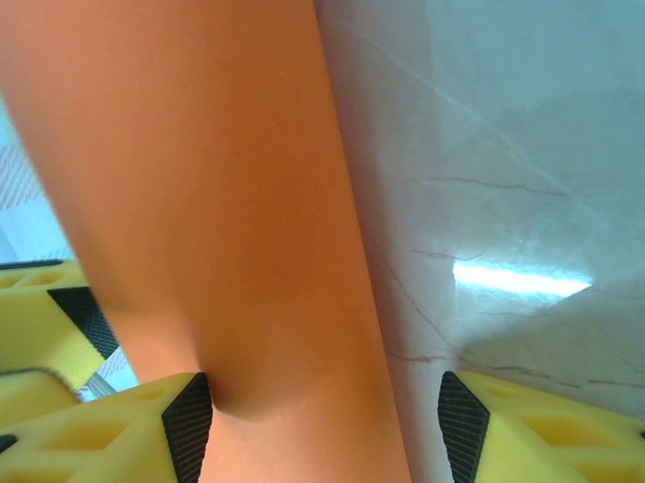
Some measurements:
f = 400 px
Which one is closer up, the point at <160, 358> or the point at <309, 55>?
The point at <309, 55>
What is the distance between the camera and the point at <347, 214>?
8.3 cm
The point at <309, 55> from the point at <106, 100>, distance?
3.7 cm
